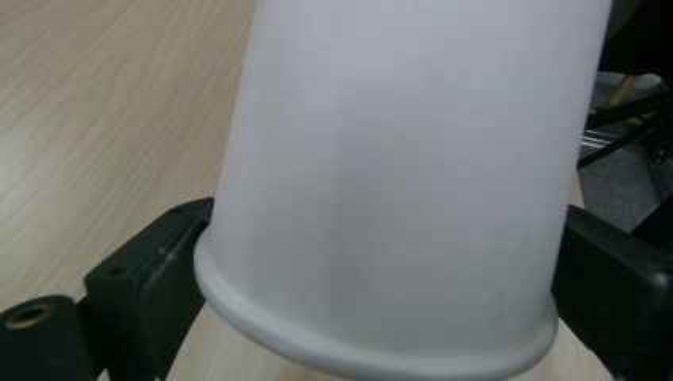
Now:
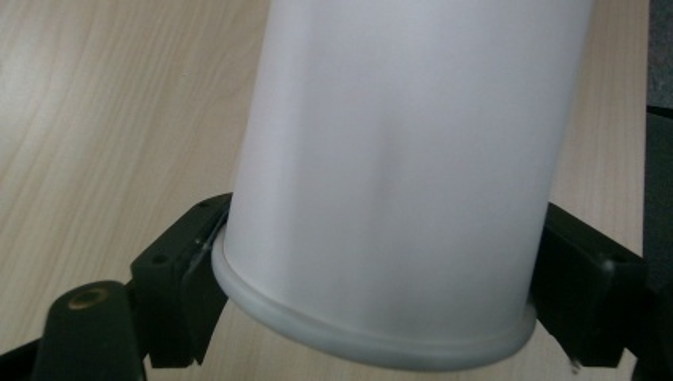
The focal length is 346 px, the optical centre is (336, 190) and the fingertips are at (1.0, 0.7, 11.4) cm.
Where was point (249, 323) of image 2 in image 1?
out of view
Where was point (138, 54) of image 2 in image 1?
[135, 150]
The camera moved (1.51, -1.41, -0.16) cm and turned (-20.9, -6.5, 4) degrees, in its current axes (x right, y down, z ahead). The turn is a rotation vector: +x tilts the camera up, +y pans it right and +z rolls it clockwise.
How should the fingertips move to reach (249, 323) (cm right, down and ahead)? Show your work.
In image 1: out of view, so can't triangulate
Estimated depth ≈ 18.9 cm
Right of the camera = (x - centre x) * depth / focal length = (249 - 336) * 18.9 / 346 = -4.8 cm
Down from the camera = (y - centre y) * depth / focal length = (323 - 190) * 18.9 / 346 = 7.3 cm
From the fingertips = (right, down, depth) - fingertips = (-4.8, 7.3, 18.9) - (1.0, 0.7, 11.4) = (-5.8, 6.6, 7.5) cm
Between the fingers? no
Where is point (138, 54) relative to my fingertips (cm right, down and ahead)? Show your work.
In image 1: (135, 150)
Lens distortion: small
Without the rotation = (135, 150) rotated by (20.9, 6.5, -4) degrees = (160, 31)
Shift in y = 31 - 54 = -23 px
Pixels from centre = 31 - 190 = -159 px
Depth = (focal length * move down - pixels from centre * move ahead) / shift = (346 * (-1.41) - (-159) * (-0.16)) / (-23) = (-487.86 - 25.44) / (-23) = -513.3 / (-23) = 22.3 cm
Right of the camera ≈ -12.9 cm
Down from the camera ≈ -8.9 cm
From the fingertips = (right, down, depth) - fingertips = (-12.9, -8.9, 22.3) - (1.0, 0.7, 11.4) = (-13.9, -9.6, 10.9) cm
Between the fingers? no
